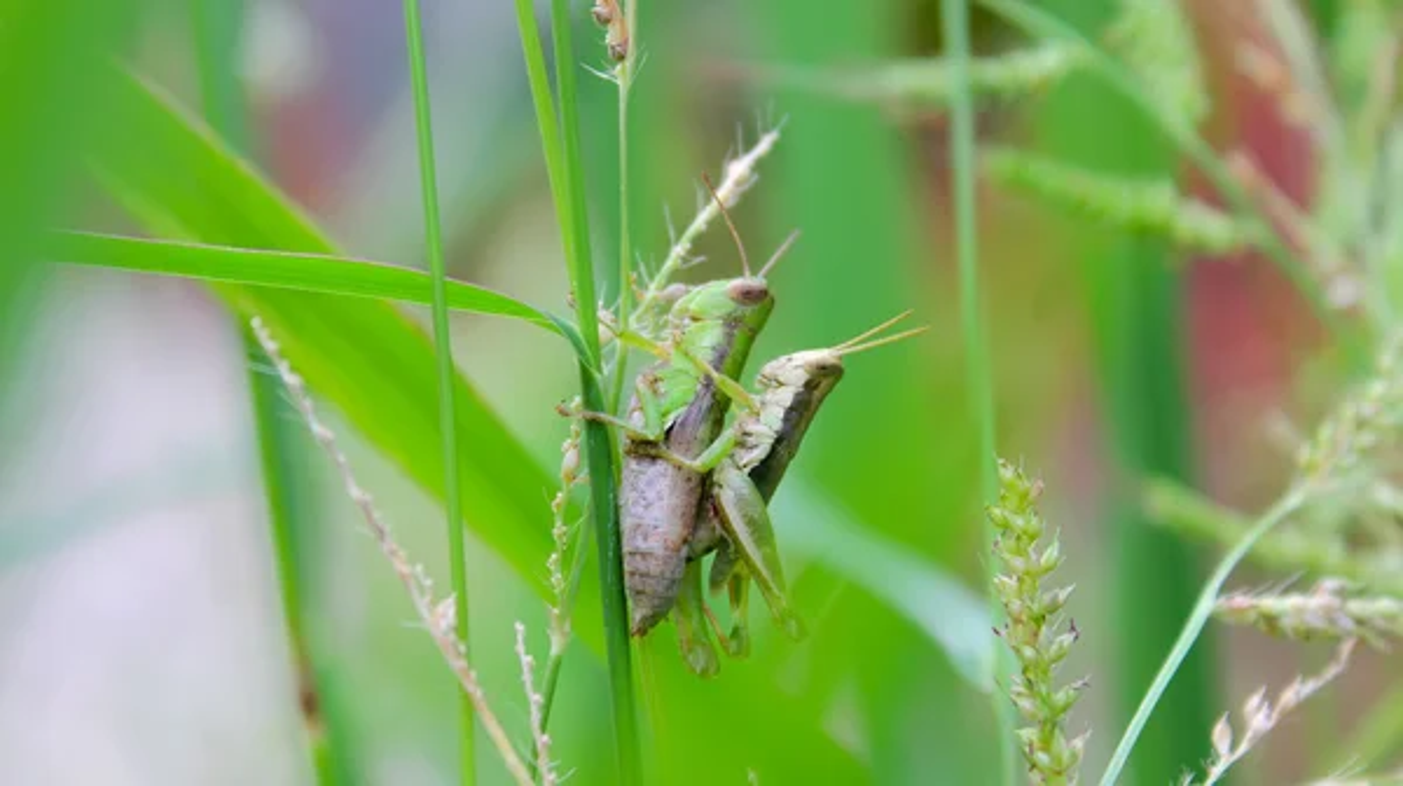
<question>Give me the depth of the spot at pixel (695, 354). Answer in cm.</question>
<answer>16.9 cm</answer>
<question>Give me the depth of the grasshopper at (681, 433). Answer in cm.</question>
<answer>16.8 cm</answer>
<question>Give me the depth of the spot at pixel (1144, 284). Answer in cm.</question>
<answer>22.6 cm</answer>
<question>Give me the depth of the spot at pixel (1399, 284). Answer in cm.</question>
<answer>20.1 cm</answer>
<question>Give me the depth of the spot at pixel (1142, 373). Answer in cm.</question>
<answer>22.5 cm</answer>
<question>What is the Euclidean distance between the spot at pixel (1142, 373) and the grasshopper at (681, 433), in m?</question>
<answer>0.074 m</answer>
